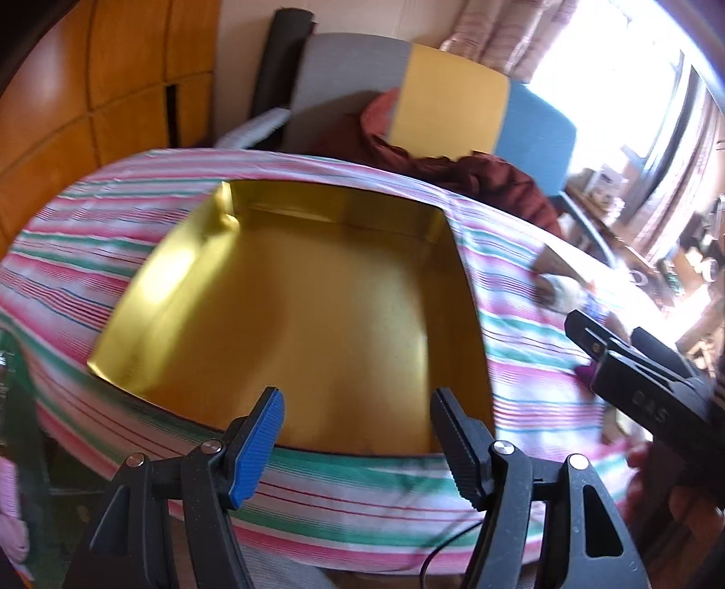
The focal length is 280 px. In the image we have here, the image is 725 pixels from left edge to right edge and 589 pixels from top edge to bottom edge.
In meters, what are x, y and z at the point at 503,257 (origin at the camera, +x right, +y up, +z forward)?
(0.219, 0.086, 0.366)

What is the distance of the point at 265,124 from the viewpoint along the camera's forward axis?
0.663 meters

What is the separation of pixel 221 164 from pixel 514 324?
53.5 cm

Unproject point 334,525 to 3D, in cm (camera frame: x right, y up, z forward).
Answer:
(-1.4, -13.6, 14.2)

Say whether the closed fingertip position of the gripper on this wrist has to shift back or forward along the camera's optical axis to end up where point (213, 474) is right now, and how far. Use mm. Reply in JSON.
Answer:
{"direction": "back", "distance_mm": 68}

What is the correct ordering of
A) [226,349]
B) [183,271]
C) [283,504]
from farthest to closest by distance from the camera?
[183,271], [226,349], [283,504]

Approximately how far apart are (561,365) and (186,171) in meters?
0.650

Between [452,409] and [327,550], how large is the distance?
0.133m

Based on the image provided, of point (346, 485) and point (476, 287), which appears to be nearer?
point (346, 485)

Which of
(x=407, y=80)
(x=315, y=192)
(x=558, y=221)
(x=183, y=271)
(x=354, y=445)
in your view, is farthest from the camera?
(x=407, y=80)

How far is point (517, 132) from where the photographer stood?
0.739 metres

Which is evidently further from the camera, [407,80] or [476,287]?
[407,80]

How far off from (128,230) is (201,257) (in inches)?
6.29

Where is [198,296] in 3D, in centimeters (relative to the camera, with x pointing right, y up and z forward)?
(-15.0, 1.8, 23.4)

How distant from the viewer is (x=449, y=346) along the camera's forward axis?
0.239 m

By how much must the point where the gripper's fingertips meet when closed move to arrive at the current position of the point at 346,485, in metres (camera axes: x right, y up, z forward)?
(-0.006, -0.078, 0.030)

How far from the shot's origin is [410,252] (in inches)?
12.66

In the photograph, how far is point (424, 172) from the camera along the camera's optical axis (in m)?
0.660

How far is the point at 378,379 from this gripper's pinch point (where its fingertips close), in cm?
9.0

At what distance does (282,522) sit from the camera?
0.453 ft

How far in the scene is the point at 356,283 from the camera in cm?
27.7

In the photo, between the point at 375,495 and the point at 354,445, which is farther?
the point at 354,445

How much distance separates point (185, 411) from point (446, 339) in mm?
230

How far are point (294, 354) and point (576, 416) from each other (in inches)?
11.70

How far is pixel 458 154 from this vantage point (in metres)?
0.839

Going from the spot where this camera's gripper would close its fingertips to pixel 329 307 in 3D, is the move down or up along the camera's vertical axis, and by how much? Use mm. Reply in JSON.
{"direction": "up", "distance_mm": 42}

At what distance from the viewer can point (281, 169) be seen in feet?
1.361
